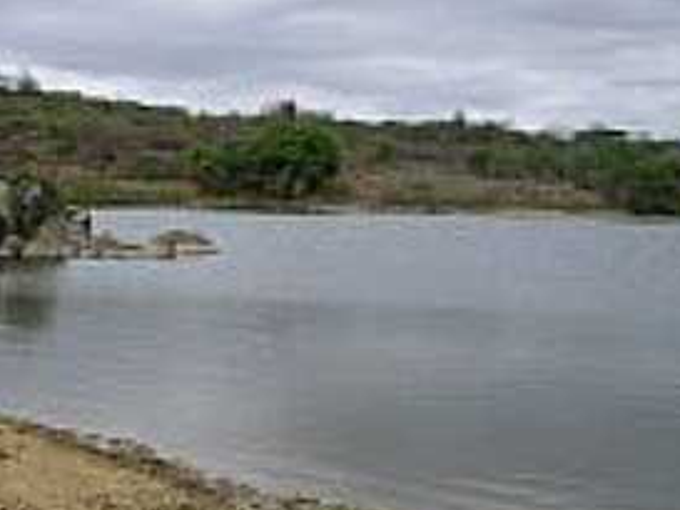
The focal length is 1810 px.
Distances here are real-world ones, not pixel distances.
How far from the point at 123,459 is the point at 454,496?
5.48m

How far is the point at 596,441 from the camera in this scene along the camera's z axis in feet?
122

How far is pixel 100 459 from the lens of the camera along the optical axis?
29498 mm

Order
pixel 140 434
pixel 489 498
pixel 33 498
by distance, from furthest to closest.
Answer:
pixel 140 434
pixel 489 498
pixel 33 498

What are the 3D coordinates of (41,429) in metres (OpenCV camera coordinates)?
(-5.57, 3.26, 33.42)

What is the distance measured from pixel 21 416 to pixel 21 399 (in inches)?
133

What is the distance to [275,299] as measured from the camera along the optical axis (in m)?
78.5

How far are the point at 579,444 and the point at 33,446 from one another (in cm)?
1204

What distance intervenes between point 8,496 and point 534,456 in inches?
514

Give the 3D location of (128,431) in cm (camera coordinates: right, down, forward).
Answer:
(-422, 353, 3586)

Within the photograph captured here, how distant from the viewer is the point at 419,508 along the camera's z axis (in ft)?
93.4

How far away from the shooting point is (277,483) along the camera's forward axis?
1188 inches

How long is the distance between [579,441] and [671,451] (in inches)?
73.0

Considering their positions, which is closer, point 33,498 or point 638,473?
point 33,498

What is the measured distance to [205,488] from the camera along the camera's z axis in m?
27.7

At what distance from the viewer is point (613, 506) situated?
2980 centimetres

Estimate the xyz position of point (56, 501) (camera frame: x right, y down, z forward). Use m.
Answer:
(-3.86, 3.37, 24.42)

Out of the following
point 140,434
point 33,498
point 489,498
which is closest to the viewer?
point 33,498

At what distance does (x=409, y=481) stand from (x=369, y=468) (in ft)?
4.80

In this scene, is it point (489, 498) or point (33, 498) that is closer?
point (33, 498)

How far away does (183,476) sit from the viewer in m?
28.9

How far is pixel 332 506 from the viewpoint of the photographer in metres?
27.8

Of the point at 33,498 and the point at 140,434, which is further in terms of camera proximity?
the point at 140,434
